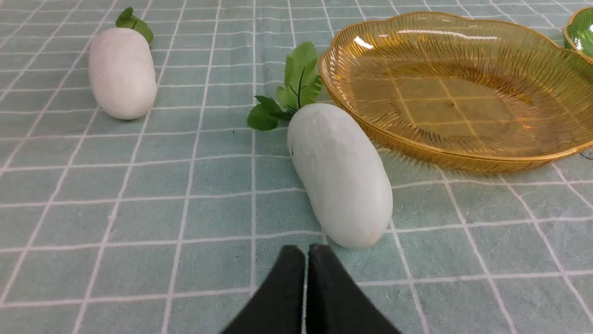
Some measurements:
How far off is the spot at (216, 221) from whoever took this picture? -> 28.2 centimetres
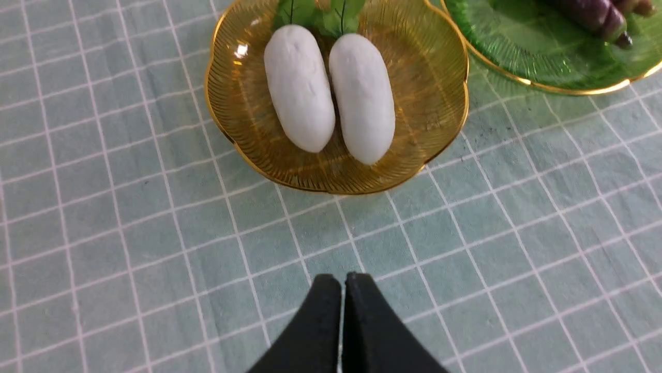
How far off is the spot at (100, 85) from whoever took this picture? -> 46.2 centimetres
